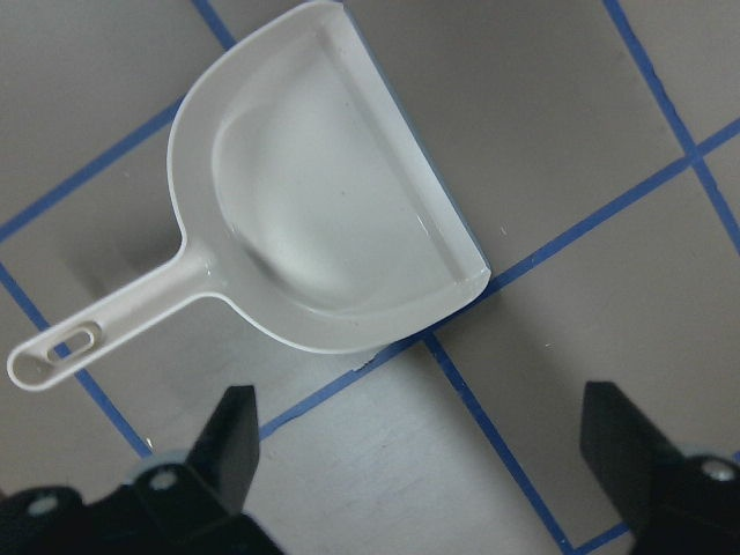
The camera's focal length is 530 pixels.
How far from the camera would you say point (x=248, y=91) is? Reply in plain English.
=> Point (x=248, y=91) appears at a camera distance of 39.3 centimeters.
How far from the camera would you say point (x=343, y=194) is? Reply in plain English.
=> Point (x=343, y=194) appears at a camera distance of 40.4 centimeters.
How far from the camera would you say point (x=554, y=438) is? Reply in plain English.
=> Point (x=554, y=438) appears at a camera distance of 42.6 centimeters.
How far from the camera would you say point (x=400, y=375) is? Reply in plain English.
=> Point (x=400, y=375) appears at a camera distance of 41.9 centimeters.
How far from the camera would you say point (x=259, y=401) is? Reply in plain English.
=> Point (x=259, y=401) appears at a camera distance of 41.7 centimeters.
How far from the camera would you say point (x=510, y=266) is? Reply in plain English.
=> Point (x=510, y=266) appears at a camera distance of 41.3 centimeters.
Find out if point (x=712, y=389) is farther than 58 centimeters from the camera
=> No.
